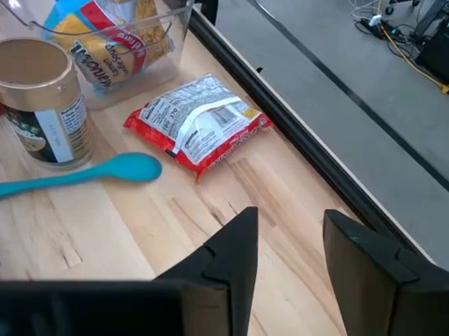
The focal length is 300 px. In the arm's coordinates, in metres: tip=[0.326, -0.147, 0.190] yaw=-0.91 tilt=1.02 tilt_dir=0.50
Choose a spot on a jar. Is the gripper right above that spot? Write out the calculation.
Jar: pixel (36, 101)
Where the gripper would land: (213, 323)
Error right in the picture ≈ -0.162 m
Error up in the picture ≈ 0.127 m
Picture right, in the arm's axes = (cos(yaw), sin(yaw)) = (cos(-0.91), sin(-0.91)) = (0.614, -0.790)
Picture up, in the arm's axes = (-sin(yaw), cos(yaw)) = (0.790, 0.614)
Move = error right * picture right + error up * picture up = -0.162 * (0.614, -0.790) + 0.127 * (0.790, 0.614) = (0.001, 0.206) m
Target = tip + move = (0.326, -0.147) + (0.001, 0.206) = (0.327, 0.059) m
Length of the move = sqrt(0.001^2 + 0.206^2) = 0.206 m
Lined up (within 0.02 m)? 0.206 >= 0.02, so no
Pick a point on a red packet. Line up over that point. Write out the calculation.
Red packet: pixel (196, 123)
Where the gripper would land: (213, 323)
Error right in the picture ≈ -0.045 m
Error up in the picture ≈ 0.185 m
Picture right, in the arm's axes = (cos(yaw), sin(yaw)) = (cos(-0.91), sin(-0.91)) = (0.614, -0.790)
Picture up, in the arm's axes = (-sin(yaw), cos(yaw)) = (0.790, 0.614)
Move = error right * picture right + error up * picture up = -0.045 * (0.614, -0.790) + 0.185 * (0.790, 0.614) = (0.119, 0.149) m
Target = tip + move = (0.326, -0.147) + (0.119, 0.149) = (0.445, 0.002) m
Length of the move = sqrt(0.119^2 + 0.149^2) = 0.191 m
Lined up to begin with (within 0.02 m)? 0.191 >= 0.02, so no
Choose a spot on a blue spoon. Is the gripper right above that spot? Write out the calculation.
Blue spoon: pixel (58, 179)
Where the gripper would land: (213, 323)
Error right in the picture ≈ -0.165 m
Error up in the picture ≈ 0.115 m
Picture right, in the arm's axes = (cos(yaw), sin(yaw)) = (cos(-0.91), sin(-0.91)) = (0.614, -0.790)
Picture up, in the arm's axes = (-sin(yaw), cos(yaw)) = (0.790, 0.614)
Move = error right * picture right + error up * picture up = -0.165 * (0.614, -0.790) + 0.115 * (0.790, 0.614) = (-0.010, 0.201) m
Target = tip + move = (0.326, -0.147) + (-0.010, 0.201) = (0.316, 0.054) m
Length of the move = sqrt((-0.010)^2 + 0.201^2) = 0.201 m
Lined up (within 0.02 m)? 0.201 >= 0.02, so no
